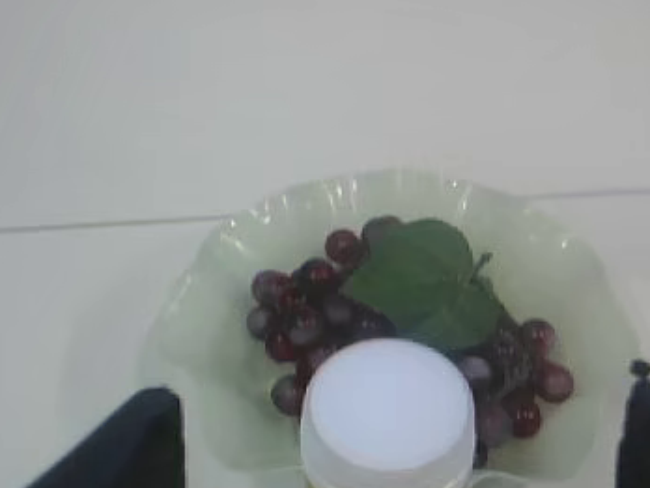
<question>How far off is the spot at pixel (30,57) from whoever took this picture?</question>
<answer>71.4 cm.</answer>
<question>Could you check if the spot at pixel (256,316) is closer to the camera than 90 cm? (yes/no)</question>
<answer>Yes.</answer>
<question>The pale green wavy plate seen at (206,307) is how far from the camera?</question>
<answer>46.2 cm.</answer>
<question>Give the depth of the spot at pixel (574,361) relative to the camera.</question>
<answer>43.7 cm.</answer>
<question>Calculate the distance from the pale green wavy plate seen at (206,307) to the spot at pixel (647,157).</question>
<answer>33.0 cm.</answer>
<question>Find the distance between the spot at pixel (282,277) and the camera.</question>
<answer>45.5 cm.</answer>
